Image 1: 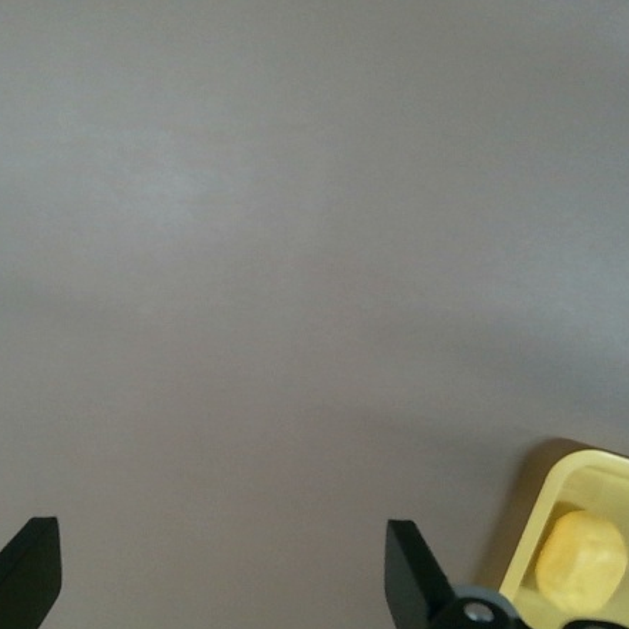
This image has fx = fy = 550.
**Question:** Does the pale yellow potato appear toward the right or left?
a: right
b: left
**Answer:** a

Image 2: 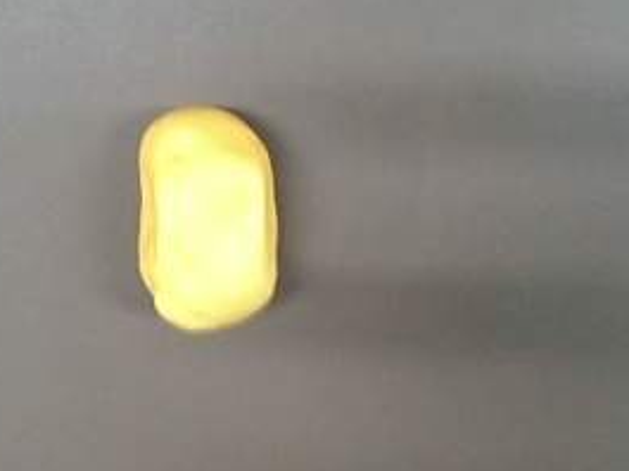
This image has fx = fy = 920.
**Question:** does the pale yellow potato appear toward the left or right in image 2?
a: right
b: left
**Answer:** b

